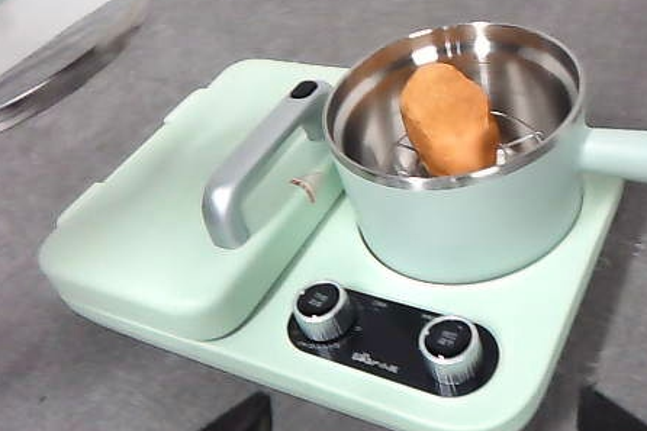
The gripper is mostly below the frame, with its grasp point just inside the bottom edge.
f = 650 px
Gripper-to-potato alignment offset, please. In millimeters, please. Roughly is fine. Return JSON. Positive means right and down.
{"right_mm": 15, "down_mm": -8}
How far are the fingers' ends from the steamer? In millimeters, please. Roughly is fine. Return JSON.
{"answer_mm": 228}
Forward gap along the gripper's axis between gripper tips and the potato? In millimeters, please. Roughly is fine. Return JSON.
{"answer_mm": 285}
